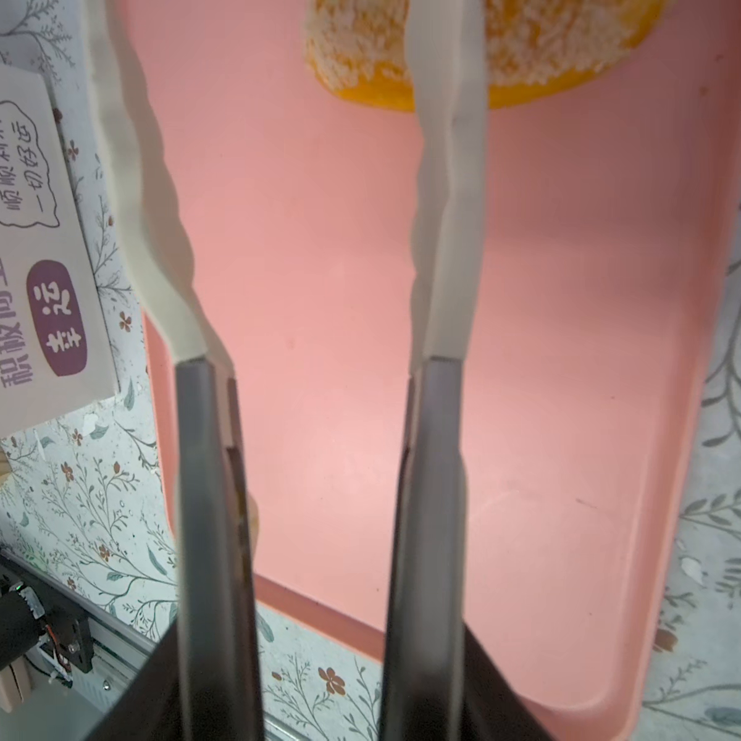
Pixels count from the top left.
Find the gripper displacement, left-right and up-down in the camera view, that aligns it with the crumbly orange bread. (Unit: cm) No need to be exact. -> right by 7 cm and up by 11 cm
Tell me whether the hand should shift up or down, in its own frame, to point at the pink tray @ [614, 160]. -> up
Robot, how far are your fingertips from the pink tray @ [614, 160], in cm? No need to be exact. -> 16 cm
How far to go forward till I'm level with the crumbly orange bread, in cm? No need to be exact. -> 8 cm
